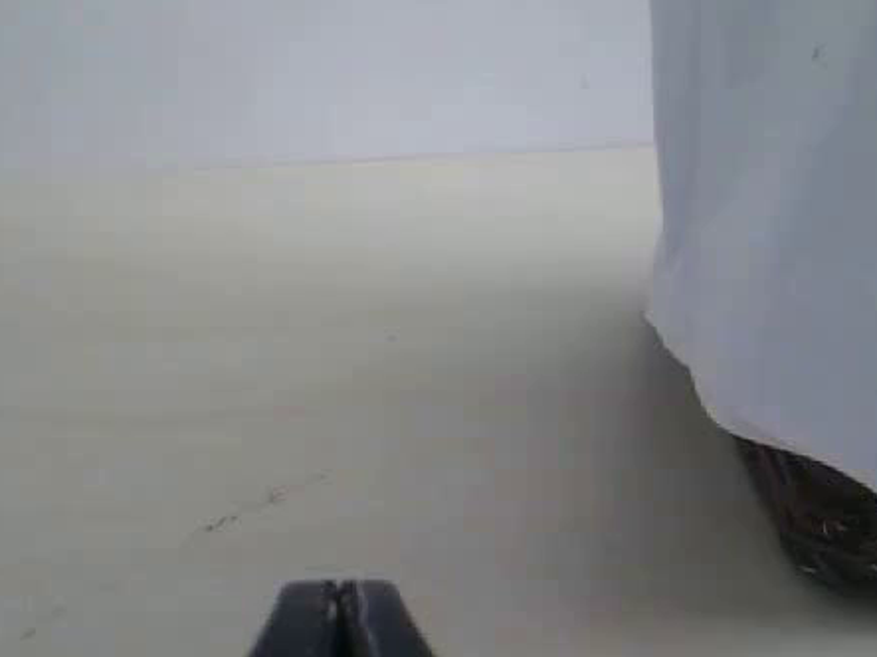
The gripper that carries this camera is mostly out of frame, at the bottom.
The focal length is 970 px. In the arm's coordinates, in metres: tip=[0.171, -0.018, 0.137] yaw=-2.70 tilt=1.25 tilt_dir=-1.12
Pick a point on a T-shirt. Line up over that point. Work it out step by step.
T-shirt: at (822, 222)
Where the gripper would land: below the picture
Gap right in the picture ≈ 0.130 m
Gap up in the picture ≈ 0.163 m
Picture right, in the arm's axes = (cos(yaw), sin(yaw)) = (cos(-2.70), sin(-2.70)) = (-0.904, -0.427)
Picture up, in the arm's axes = (-sin(yaw), cos(yaw)) = (0.427, -0.904)
Move = gap right · picture right + gap up · picture up = 0.130 · (-0.904, -0.427) + 0.163 · (0.427, -0.904) = (-0.048, -0.203) m
Target = tip + move = (0.171, -0.018) + (-0.048, -0.203) = (0.123, -0.221) m
Distance to move = √((-0.048)² + (-0.203)²) = 0.209 m
Lined up to begin with (within 0.02 m)? 0.209 ≥ 0.02, so no
